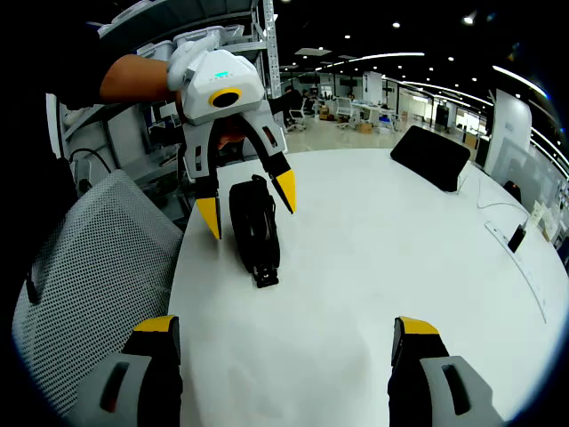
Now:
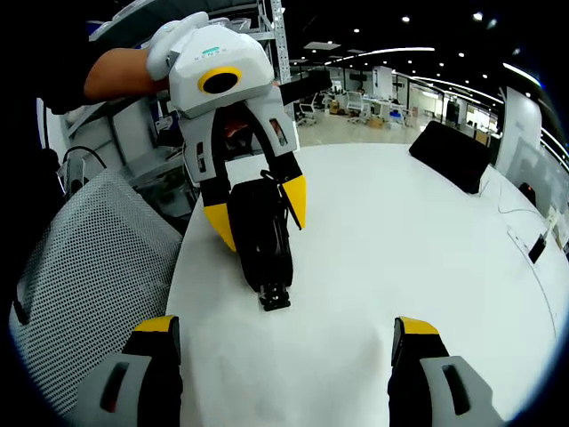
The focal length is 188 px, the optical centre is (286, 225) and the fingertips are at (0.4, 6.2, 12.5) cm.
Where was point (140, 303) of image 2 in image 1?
[143, 301]
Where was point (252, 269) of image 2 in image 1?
[247, 252]
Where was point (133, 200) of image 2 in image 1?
[141, 199]
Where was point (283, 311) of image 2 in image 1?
[273, 291]
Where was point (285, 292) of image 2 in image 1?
[274, 271]
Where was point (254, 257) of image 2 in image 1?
[249, 241]
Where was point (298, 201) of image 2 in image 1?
[288, 190]
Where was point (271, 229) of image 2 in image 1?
[263, 218]
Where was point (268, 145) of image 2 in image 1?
[261, 147]
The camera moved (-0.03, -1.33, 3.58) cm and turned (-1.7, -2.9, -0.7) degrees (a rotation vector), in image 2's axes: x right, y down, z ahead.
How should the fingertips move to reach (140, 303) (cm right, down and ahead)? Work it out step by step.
Match in image 1: (143, 301)
Lens distortion: too large to triangulate
Depth ≈ 15.5 cm
Right of the camera ≈ -16.9 cm
Down from the camera ≈ 9.0 cm
Offset = (right, down, depth) - fingertips = (-16.9, 9.0, 15.5) - (0.4, 6.2, 12.5) = (-17.3, 2.8, 3.0) cm
Between the fingers? no
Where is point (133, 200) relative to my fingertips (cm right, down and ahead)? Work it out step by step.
Match in image 1: (141, 199)
Lens distortion: too large to triangulate
Depth ≈ 20.2 cm
Right of the camera ≈ -21.7 cm
Down from the camera ≈ -3.6 cm
Offset = (right, down, depth) - fingertips = (-21.7, -3.6, 20.2) - (0.4, 6.2, 12.5) = (-22.1, -9.8, 7.7) cm
Between the fingers? no
